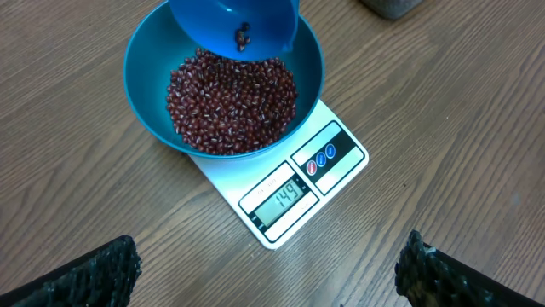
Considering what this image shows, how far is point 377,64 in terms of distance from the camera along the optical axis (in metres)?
0.363

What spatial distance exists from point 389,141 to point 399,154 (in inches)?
0.75

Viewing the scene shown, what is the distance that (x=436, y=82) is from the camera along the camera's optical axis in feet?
1.181

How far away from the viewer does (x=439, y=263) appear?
0.254 feet

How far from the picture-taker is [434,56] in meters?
0.372

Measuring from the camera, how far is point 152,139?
31.5 centimetres

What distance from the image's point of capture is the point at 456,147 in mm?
334

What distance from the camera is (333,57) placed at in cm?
36.2

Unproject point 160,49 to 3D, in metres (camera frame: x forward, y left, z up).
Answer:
(0.265, 0.110, 0.102)

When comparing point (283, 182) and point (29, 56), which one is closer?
point (283, 182)

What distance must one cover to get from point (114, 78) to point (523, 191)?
1.666 feet

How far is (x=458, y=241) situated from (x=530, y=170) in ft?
0.442

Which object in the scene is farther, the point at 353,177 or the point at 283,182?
the point at 353,177

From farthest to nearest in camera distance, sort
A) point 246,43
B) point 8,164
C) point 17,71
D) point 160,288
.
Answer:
point 17,71
point 8,164
point 160,288
point 246,43

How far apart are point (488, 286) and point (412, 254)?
0.029 m

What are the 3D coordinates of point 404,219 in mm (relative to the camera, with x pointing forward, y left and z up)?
(305, -144, -72)

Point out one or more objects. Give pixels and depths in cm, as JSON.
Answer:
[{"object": "bowl", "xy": [146, 69], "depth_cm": 25.4}]

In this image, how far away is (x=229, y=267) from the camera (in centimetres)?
28.0
